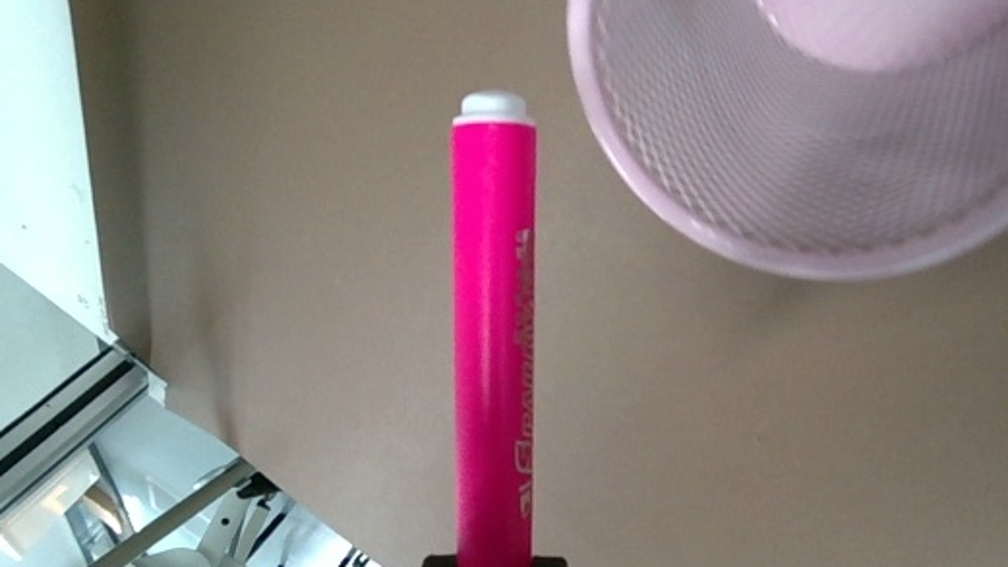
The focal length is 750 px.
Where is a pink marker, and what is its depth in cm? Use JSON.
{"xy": [492, 130], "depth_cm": 12.3}
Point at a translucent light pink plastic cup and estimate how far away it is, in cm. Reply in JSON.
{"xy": [850, 53], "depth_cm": 19.4}
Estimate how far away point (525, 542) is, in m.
0.14
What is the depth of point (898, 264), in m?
0.14
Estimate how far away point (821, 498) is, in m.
0.33
